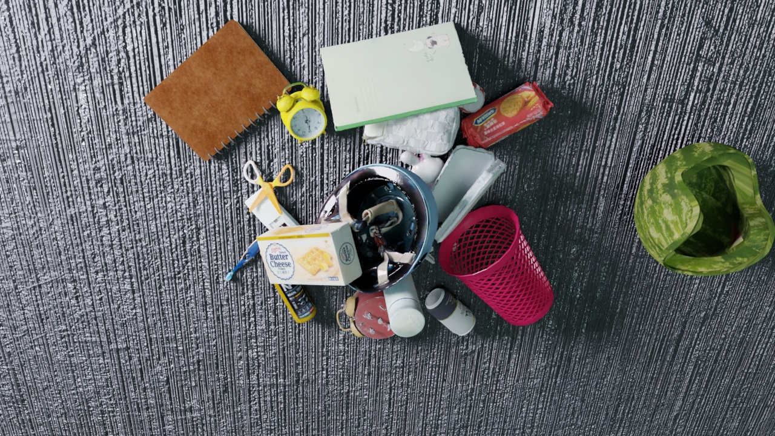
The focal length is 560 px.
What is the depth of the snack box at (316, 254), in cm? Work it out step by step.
Opposite edges: (263, 260), (357, 252)
Actual size parallel to the image plane: about 18.2 cm
Apparent size = sqrt((357 - 263)^2 + (260 - 252)^2) = 94 px
Distance from the camera = focal length * actual size / apparent size = 560 * 18.2 / 94 = 108.4 cm
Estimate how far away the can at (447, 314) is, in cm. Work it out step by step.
Opposite edges: (429, 293), (472, 330)
Actual size parallel to the image plane: about 12.9 cm
Apparent size = sqrt((472 - 429)^2 + (330 - 293)^2) = 57 px
Distance from the camera = focal length * actual size / apparent size = 560 * 12.9 / 57 = 126.7 cm
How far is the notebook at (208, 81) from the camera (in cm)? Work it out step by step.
Opposite edges: (174, 132), (264, 52)
Actual size parallel to the image plane: about 22.2 cm
Apparent size = sqrt((264 - 174)^2 + (132 - 52)^2) = 120 px
Distance from the camera = focal length * actual size / apparent size = 560 * 22.2 / 120 = 103.6 cm
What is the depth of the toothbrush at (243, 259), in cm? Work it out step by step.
Opposite edges: (257, 241), (226, 281)
Actual size parallel to the image plane: about 10.7 cm
Apparent size = sqrt((257 - 226)^2 + (281 - 241)^2) = 51 px
Distance from the camera = focal length * actual size / apparent size = 560 * 10.7 / 51 = 117.5 cm
